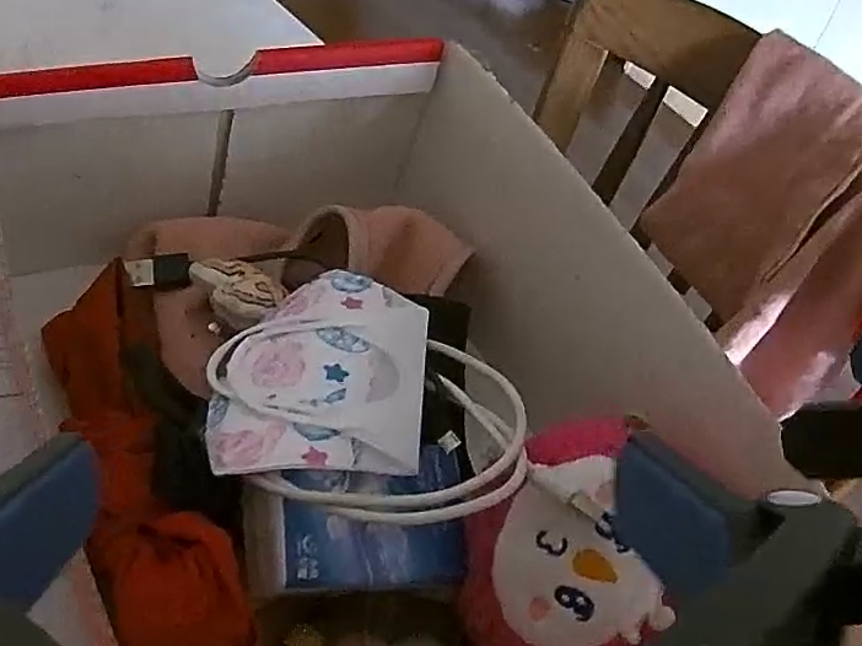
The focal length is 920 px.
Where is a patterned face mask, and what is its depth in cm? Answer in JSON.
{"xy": [322, 383], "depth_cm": 30.2}
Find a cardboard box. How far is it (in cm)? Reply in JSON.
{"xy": [561, 208], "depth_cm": 36.0}
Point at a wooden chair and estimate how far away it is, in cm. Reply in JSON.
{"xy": [648, 58], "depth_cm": 74.8}
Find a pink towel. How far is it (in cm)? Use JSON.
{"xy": [808, 194], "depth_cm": 64.4}
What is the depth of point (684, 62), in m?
0.73
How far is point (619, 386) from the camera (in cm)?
34.0
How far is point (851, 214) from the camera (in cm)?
61.0
